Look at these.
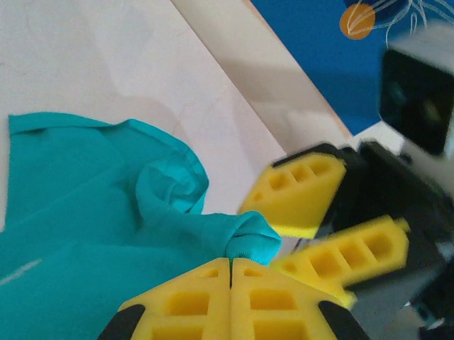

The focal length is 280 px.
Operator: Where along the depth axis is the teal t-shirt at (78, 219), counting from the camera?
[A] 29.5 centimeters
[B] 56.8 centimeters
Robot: [A]
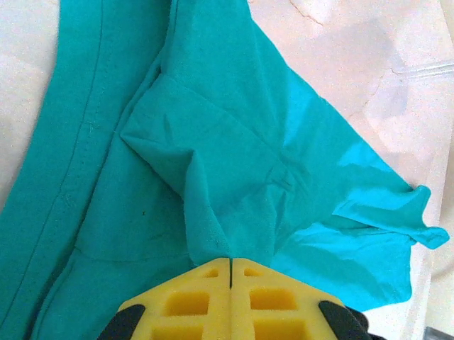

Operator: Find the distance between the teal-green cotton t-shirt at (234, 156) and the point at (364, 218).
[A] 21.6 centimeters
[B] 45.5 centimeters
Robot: [A]
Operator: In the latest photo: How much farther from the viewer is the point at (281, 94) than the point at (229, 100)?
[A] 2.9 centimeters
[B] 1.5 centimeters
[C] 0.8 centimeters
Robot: [A]
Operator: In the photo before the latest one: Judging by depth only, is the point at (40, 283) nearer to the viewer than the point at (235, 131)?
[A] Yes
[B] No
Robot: [A]
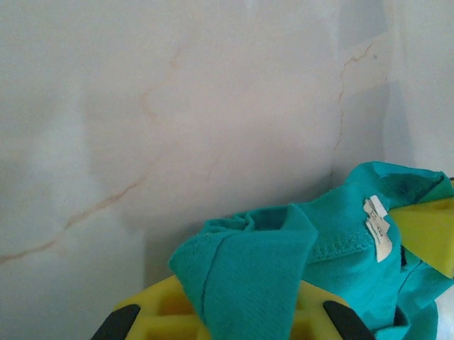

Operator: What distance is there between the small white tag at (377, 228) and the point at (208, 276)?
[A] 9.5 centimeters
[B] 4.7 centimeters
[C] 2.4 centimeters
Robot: [A]
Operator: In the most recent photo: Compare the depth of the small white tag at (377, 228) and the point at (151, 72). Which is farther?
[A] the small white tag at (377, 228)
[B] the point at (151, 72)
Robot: [A]
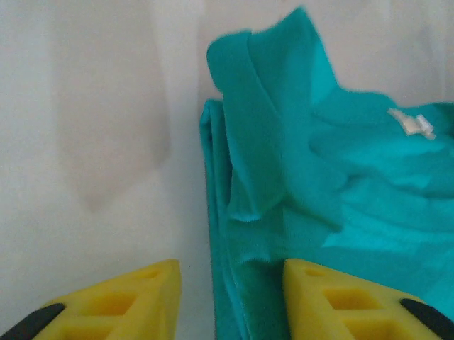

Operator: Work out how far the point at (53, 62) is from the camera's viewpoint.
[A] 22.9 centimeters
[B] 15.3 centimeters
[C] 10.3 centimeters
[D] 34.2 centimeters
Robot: [C]
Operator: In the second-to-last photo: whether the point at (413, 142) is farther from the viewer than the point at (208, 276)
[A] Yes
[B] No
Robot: [A]
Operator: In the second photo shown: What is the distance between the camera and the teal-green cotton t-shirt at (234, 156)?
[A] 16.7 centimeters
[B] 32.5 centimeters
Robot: [A]
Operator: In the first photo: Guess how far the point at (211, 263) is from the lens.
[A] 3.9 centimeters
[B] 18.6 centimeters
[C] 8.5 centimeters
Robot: [C]
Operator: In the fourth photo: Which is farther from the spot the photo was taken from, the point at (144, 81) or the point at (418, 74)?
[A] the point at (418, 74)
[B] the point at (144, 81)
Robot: [A]
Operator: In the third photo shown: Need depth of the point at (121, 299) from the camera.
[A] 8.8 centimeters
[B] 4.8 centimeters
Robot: [A]
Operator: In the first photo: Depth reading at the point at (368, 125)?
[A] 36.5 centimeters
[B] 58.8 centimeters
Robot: [B]
